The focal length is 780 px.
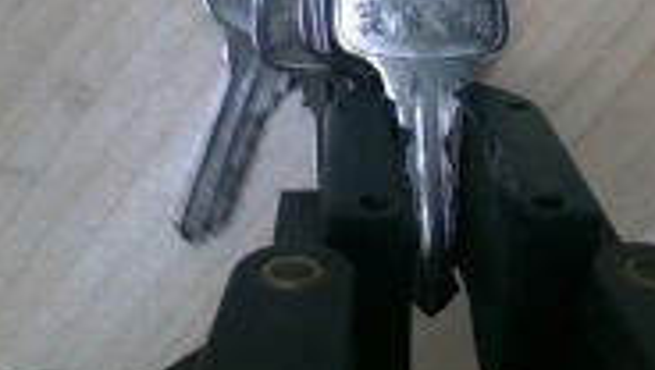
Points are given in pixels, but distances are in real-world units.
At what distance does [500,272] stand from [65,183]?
7.4cm

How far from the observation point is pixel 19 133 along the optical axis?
12.4 cm

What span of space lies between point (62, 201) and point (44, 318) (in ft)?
0.063

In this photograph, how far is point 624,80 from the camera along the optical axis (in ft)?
0.366

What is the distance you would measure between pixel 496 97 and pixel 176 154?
0.173 ft

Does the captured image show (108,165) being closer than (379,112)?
No

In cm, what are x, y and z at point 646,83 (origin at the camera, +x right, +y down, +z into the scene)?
(4.7, -1.5, 11.1)

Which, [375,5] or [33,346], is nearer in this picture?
[375,5]

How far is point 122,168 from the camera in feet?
0.401

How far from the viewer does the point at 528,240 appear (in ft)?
0.244

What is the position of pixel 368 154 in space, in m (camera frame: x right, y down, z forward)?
(0.005, -0.003, 0.085)

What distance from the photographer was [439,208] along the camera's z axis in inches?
3.58

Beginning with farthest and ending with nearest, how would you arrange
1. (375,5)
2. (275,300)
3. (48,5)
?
1. (48,5)
2. (375,5)
3. (275,300)

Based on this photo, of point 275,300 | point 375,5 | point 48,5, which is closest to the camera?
point 275,300

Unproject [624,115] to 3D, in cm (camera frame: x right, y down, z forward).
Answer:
(4.4, -1.0, 11.2)

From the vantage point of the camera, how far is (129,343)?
0.126 metres

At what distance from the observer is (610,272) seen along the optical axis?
0.072m

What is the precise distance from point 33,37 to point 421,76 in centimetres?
6.5

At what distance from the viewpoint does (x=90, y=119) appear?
0.400 ft

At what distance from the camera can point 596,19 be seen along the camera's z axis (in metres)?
0.111

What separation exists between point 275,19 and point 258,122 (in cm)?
2.6

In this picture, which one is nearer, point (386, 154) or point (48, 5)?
point (386, 154)
